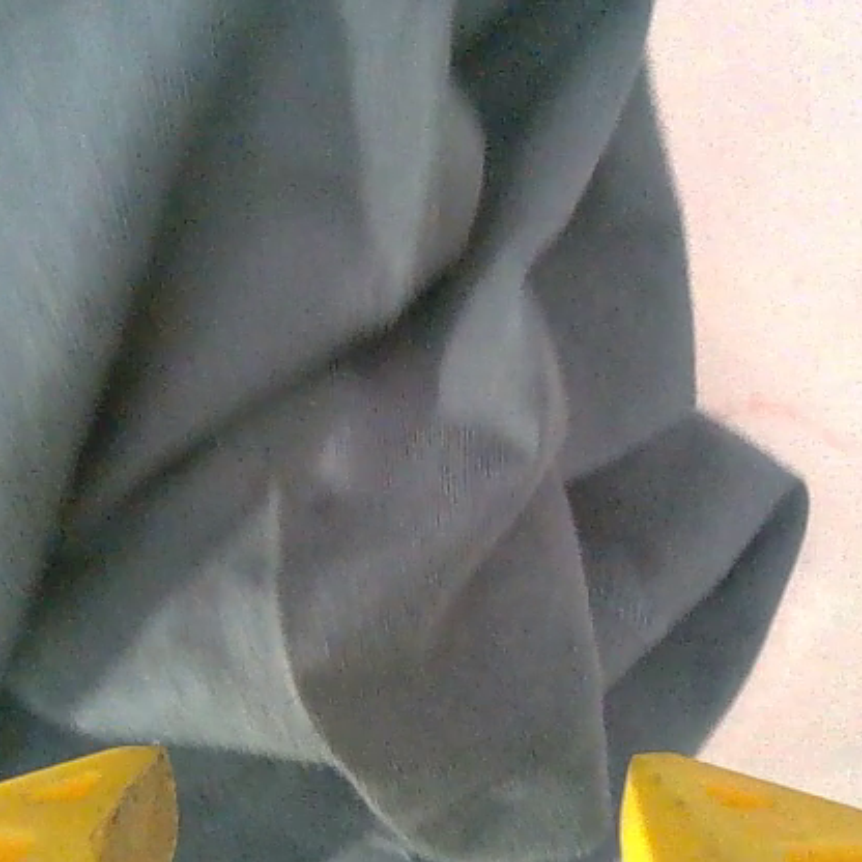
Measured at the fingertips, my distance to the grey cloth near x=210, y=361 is 57 mm.
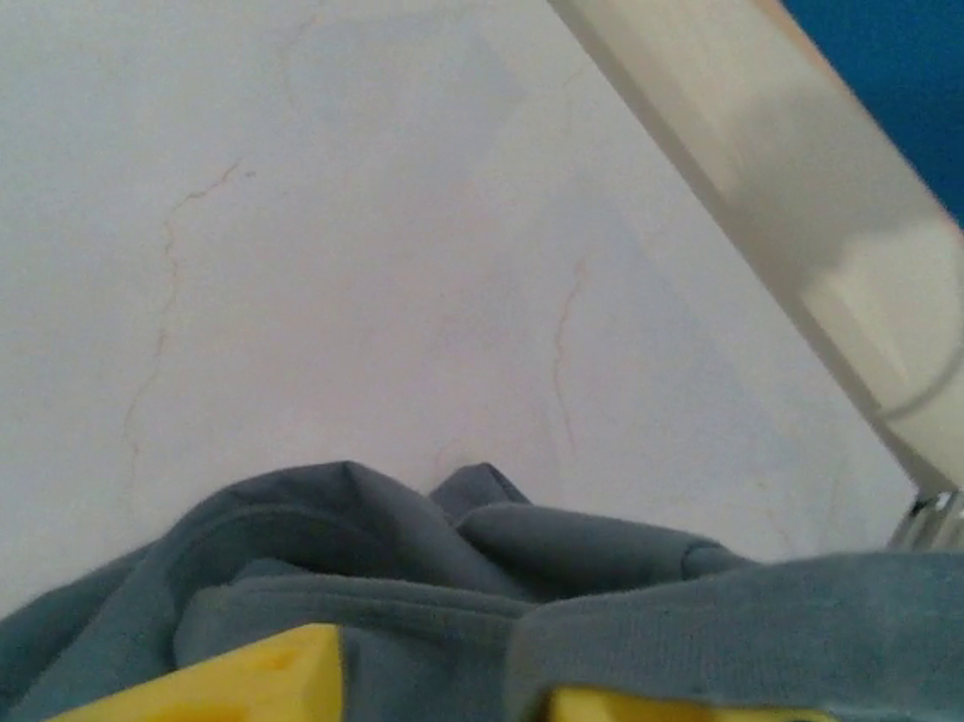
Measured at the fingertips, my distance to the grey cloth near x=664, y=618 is 35 mm.
